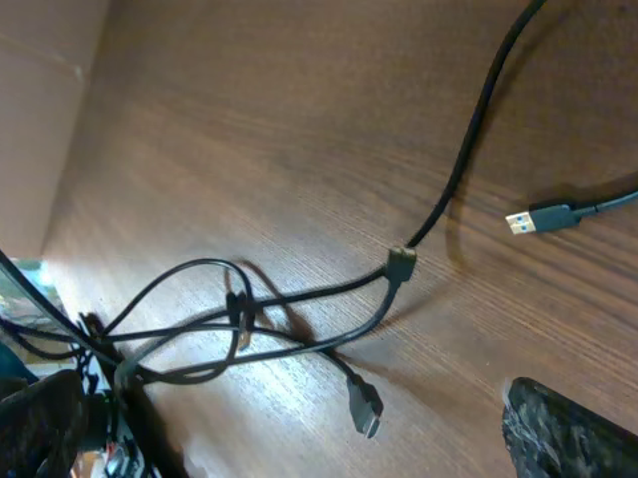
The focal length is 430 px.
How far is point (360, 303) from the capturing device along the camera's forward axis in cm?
30.3

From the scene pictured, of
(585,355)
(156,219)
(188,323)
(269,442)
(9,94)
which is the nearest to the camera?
(585,355)

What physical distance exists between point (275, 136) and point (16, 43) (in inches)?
25.18

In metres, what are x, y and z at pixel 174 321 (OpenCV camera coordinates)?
(-0.159, 0.092, 0.468)

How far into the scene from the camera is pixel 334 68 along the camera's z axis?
14.01 inches

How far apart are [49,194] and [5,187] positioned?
0.076m

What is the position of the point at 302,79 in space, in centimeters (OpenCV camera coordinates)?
(-1.5, -14.2, 38.2)

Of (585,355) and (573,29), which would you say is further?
(573,29)

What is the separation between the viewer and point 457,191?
0.266 metres

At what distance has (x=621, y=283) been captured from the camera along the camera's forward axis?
0.670 feet

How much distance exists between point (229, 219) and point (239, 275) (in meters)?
0.062

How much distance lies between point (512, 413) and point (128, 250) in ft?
1.884

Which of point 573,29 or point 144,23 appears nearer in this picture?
point 573,29

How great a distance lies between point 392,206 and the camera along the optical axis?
11.67 inches

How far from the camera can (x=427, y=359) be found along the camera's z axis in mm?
263

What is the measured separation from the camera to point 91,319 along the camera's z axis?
0.626 meters

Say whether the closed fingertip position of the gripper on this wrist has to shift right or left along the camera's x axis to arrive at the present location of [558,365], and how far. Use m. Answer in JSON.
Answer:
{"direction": "right", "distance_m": 0.122}

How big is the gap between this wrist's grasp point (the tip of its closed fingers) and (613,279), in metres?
0.181

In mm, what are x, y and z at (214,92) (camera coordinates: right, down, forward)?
(-118, -166, 480)

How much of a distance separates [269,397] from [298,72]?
0.927 feet

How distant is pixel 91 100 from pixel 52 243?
0.955 feet

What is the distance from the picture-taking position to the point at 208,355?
418 mm

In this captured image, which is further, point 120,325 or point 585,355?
point 120,325

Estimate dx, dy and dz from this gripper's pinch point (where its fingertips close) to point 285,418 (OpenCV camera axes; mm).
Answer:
(-22, 106, 241)

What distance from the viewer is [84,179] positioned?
2.454 feet

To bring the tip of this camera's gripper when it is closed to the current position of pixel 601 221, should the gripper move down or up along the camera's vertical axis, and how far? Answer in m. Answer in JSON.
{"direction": "up", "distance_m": 0.043}

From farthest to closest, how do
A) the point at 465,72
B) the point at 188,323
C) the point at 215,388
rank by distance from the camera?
1. the point at 188,323
2. the point at 215,388
3. the point at 465,72
